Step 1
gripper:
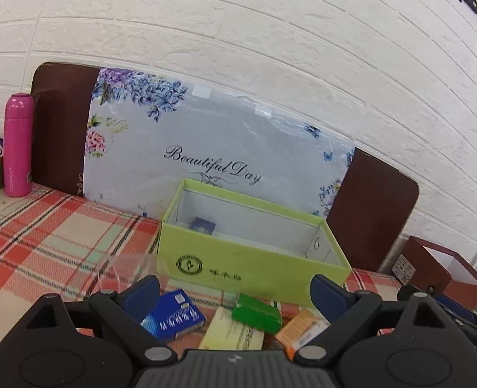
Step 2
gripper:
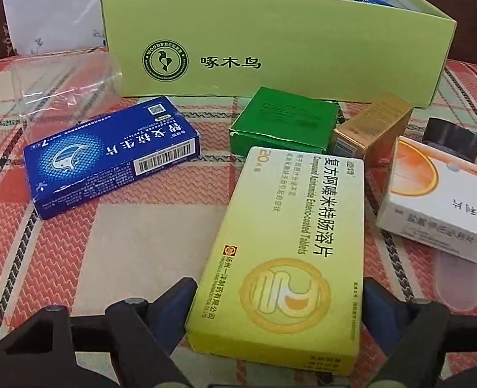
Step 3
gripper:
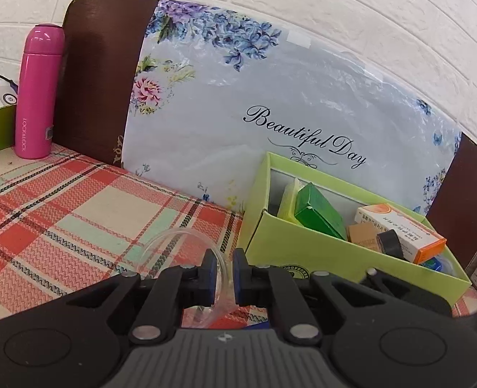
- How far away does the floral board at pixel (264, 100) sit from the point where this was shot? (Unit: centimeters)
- approx. 31.6 centimeters
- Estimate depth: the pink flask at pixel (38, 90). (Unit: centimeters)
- approx. 26.9 centimeters
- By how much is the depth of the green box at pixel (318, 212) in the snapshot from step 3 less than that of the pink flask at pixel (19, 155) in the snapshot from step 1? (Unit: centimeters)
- 11.7 centimeters
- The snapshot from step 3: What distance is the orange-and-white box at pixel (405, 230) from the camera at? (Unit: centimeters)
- approx. 26.9 centimeters
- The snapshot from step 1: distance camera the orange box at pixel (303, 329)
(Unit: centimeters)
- approx. 29.7 centimeters
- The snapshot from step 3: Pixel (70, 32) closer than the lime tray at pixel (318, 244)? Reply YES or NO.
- NO
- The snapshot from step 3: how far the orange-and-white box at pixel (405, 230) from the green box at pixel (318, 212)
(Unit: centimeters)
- approx. 13.0 centimeters
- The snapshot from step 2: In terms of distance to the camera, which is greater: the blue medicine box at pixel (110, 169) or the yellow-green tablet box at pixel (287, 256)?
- the blue medicine box
